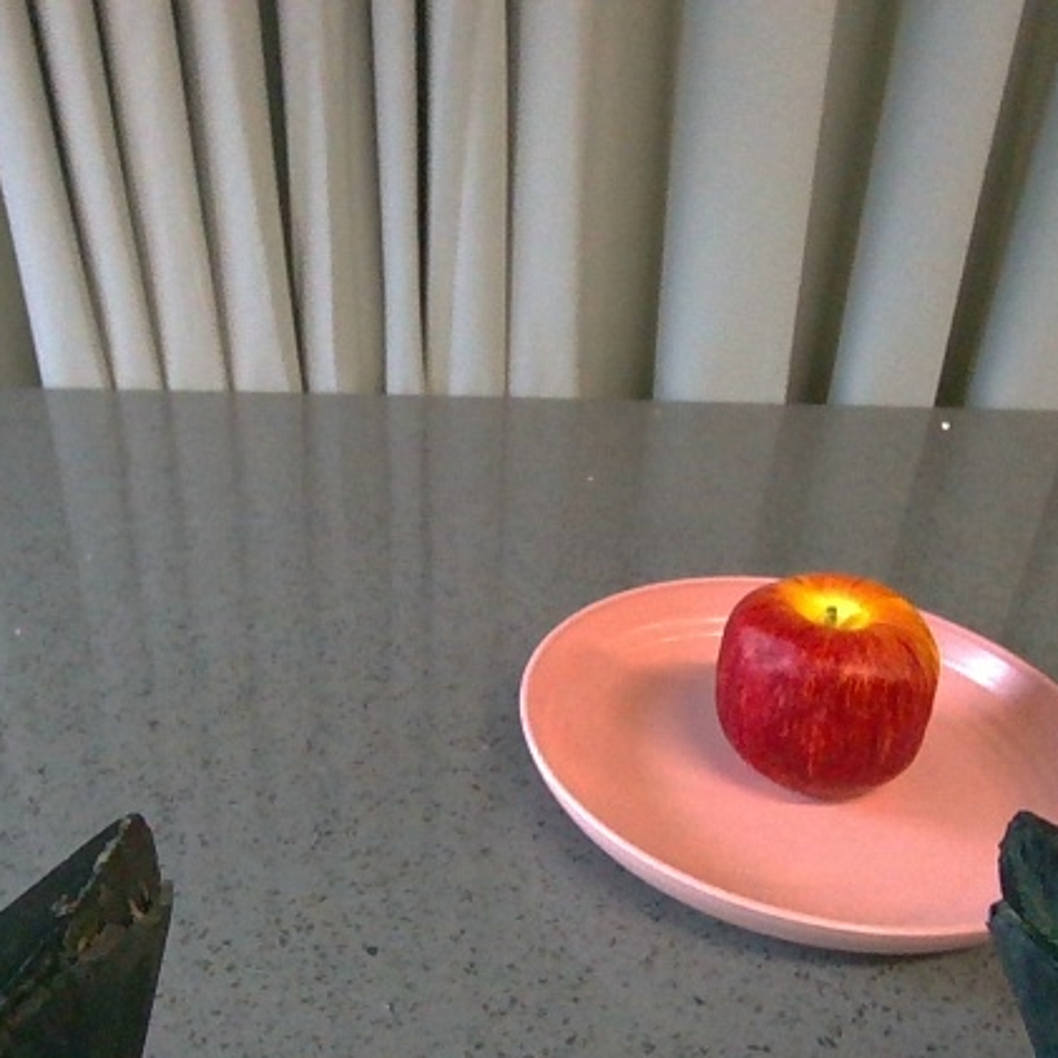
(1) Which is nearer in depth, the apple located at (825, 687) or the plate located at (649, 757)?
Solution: The apple.
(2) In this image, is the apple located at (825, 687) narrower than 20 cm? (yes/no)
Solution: Yes.
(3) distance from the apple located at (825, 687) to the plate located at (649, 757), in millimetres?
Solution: 77 mm.
